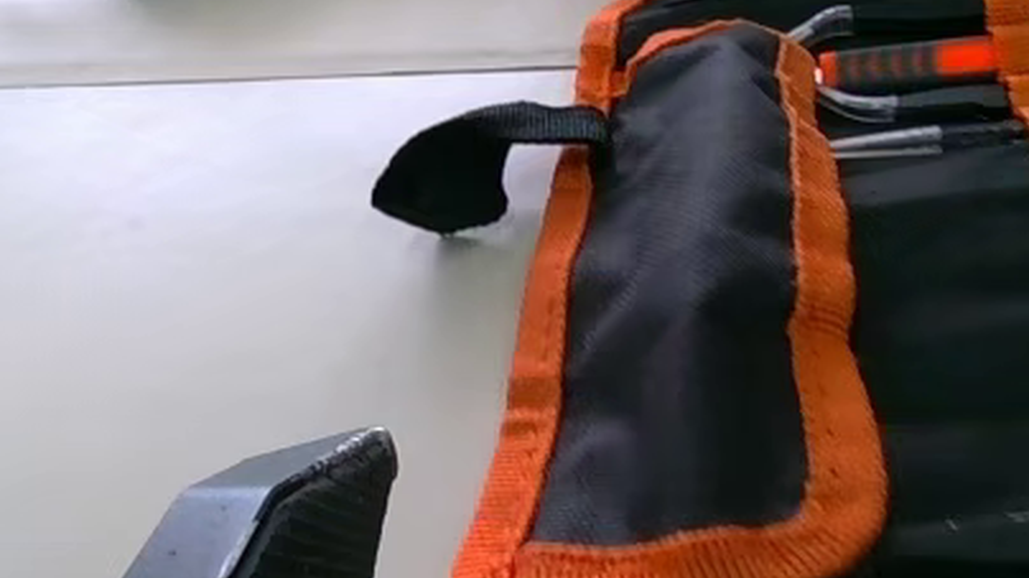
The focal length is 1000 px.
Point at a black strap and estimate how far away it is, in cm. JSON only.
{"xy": [457, 164], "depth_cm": 20.0}
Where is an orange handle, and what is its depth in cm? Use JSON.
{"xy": [905, 52], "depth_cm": 20.9}
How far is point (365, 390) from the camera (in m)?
0.185
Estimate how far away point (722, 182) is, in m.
0.171
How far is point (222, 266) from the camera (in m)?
0.223
